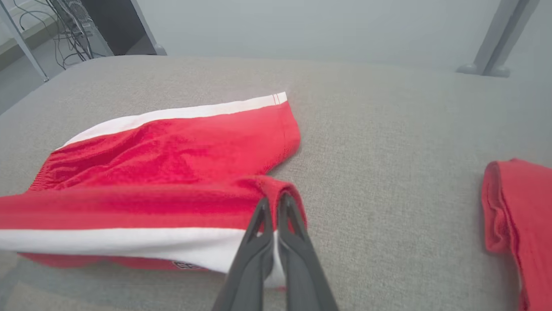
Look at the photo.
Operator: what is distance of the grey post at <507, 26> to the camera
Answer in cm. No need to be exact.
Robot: approximately 54 centimeters
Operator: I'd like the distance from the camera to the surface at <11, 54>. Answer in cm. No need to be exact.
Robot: approximately 167 centimeters
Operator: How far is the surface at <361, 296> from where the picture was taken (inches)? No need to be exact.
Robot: approximately 7 inches
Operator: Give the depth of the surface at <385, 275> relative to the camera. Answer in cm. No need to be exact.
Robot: approximately 18 centimeters
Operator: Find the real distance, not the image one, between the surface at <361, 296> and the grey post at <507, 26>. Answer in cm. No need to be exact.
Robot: approximately 68 centimeters
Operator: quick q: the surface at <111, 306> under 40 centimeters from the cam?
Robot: yes
